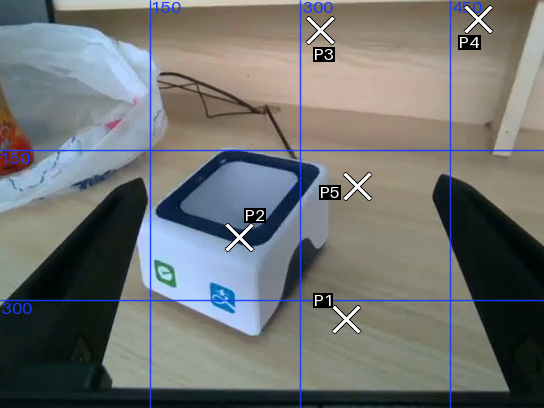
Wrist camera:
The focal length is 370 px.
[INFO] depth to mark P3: 56.4 centimeters.
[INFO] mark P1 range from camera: 25.0 centimeters.
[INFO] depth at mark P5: 39.3 centimeters.
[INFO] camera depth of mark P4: 46.5 centimeters.
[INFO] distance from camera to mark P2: 22.3 centimeters.
